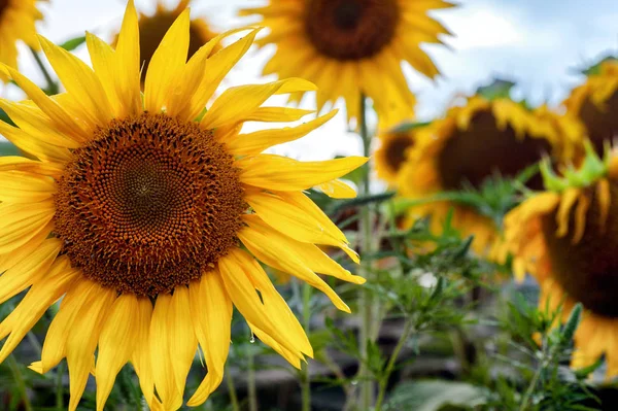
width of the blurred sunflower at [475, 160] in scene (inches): 7.9
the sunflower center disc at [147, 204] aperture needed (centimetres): 11.8
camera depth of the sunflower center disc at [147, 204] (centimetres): 69.4
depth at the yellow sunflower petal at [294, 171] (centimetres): 66.7
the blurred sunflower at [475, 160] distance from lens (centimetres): 135.6
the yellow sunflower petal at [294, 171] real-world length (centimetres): 7.7
